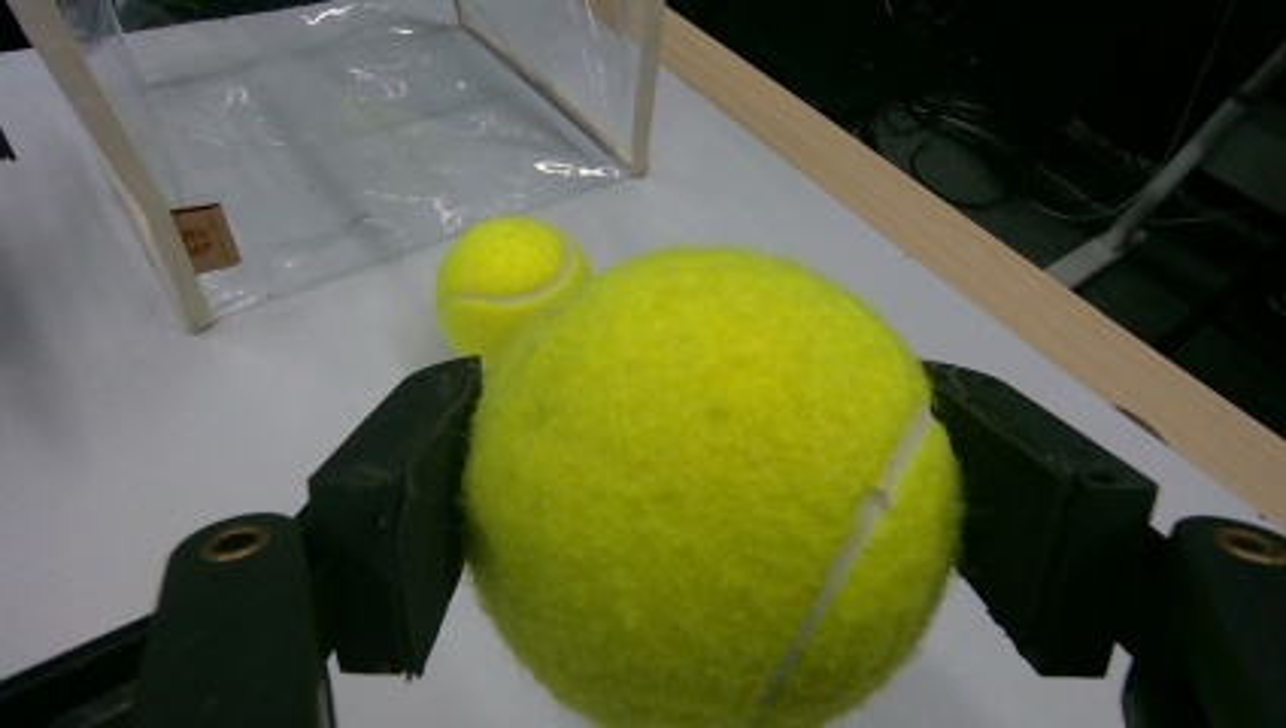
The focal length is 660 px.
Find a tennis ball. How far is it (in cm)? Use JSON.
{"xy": [711, 474], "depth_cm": 6.8}
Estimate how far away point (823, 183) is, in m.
0.449
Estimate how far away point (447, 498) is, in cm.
8.0
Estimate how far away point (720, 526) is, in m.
0.067
